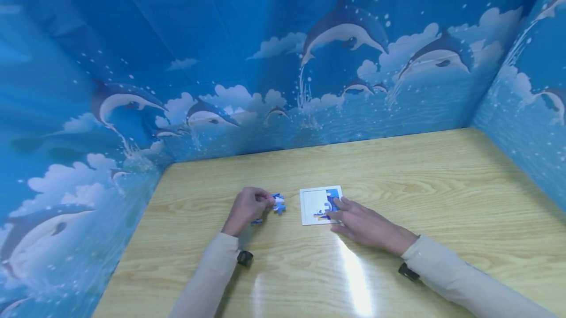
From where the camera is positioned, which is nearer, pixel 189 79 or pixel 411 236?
pixel 411 236

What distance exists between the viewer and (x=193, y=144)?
0.675 meters

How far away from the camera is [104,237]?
50.0cm

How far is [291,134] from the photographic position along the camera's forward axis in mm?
637

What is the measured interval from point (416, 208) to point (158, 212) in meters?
0.685

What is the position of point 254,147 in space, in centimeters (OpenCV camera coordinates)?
(-9.8, -4.4, 70.0)

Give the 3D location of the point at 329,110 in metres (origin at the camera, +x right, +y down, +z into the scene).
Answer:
(0.128, -0.149, 0.581)

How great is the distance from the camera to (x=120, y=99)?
53.9 cm

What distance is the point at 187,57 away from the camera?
475 mm

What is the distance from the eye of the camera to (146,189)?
0.642 meters

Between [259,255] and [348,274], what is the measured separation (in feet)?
0.630

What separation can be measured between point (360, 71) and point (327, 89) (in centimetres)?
8.6

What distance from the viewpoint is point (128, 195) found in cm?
56.7

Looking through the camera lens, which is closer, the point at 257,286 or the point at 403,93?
the point at 257,286

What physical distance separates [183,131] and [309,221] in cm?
47.7

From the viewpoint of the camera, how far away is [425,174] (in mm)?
537

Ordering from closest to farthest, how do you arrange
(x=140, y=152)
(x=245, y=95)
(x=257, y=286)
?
(x=257, y=286), (x=245, y=95), (x=140, y=152)

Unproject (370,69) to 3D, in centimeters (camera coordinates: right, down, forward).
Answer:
(20.7, -23.6, 49.7)

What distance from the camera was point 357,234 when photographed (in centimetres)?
40.5

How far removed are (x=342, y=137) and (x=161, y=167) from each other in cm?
61.2

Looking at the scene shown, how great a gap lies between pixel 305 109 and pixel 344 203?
0.285 metres

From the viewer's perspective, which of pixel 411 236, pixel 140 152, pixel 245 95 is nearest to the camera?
pixel 411 236

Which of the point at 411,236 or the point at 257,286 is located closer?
the point at 411,236
